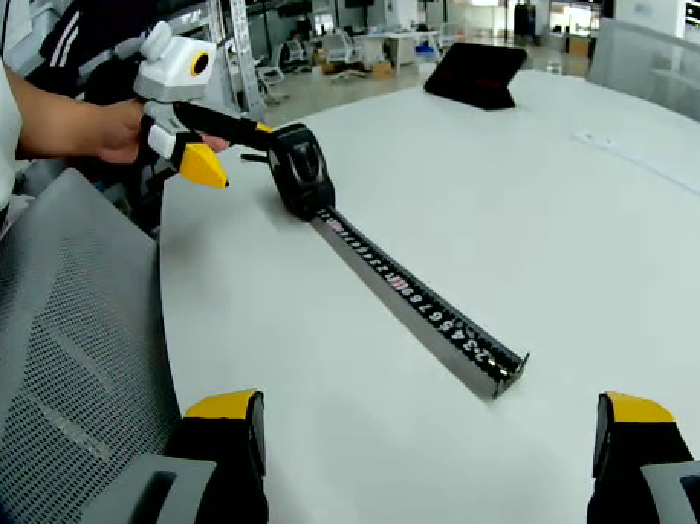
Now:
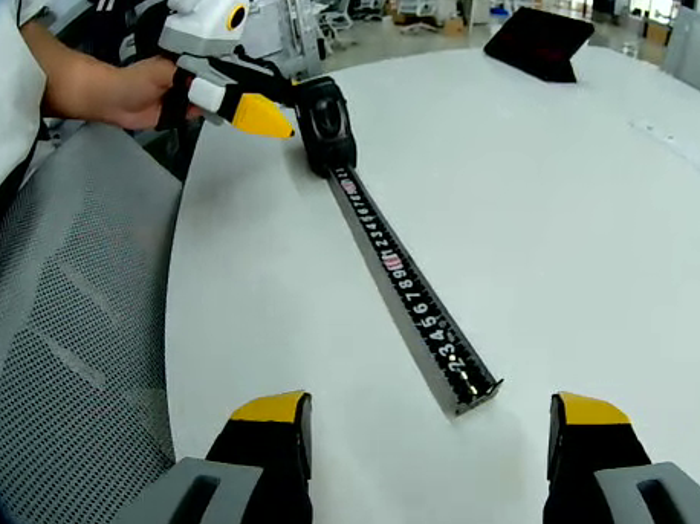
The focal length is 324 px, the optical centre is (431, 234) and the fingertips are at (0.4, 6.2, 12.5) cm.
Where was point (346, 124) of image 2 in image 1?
[323, 167]
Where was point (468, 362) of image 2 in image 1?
[492, 351]
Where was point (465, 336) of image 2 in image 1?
[483, 330]
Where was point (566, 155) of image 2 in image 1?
[523, 171]
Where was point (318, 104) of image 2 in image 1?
[296, 149]
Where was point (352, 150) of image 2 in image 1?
[330, 192]
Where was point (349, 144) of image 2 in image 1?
[327, 186]
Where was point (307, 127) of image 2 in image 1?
[287, 172]
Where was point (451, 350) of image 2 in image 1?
[474, 344]
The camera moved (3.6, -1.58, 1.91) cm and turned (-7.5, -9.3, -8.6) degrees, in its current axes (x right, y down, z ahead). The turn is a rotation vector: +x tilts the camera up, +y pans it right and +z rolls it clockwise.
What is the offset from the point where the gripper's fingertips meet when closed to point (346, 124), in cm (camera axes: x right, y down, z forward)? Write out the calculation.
In image 1: (323, 167)
Lens distortion: small
With the camera's turn undone = (323, 167) rotated by (7.5, 9.3, 8.6) degrees = (390, 113)
Parallax in x = 390 − 346 = 44 px
Pixels from centre = 390 − 431 = -41 px
Depth = (focal length × move right − pixels from centre × move ahead) ÷ parallax = (324 × 3.6 − (-41) × 1.91) ÷ 44 = (1166.4 − (-78.31)) ÷ 44 = 1244.71 ÷ 44 = 28.3 cm
Right of the camera ≈ -8.0 cm
Down from the camera ≈ -10.3 cm
Offset = (right, down, depth) − fingertips = (-8.0, -10.3, 28.3) − (0.4, 6.2, 12.5) = (-8.4, -16.5, 15.8) cm
Between the fingers? no
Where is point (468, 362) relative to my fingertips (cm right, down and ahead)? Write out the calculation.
In image 1: (492, 351)
Lens distortion: small
With the camera's turn undone = (492, 351) rotated by (7.5, 9.3, 8.6) degrees = (529, 320)
Parallax in x = 529 − 468 = 61 px
Pixels from centre = 529 − 431 = 98 px
Depth = (focal length × move right − pixels from centre × move ahead) ÷ parallax = (324 × 3.6 − 98 × 1.91) ÷ 61 = (1166.4 − 187.18) ÷ 61 = 979.22 ÷ 61 = 16.1 cm
Right of the camera ≈ 1.9 cm
Down from the camera ≈ 6.8 cm
Offset = (right, down, depth) − fingertips = (1.9, 6.8, 16.1) − (0.4, 6.2, 12.5) = (1.5, 0.6, 3.6) cm
Between the fingers? no
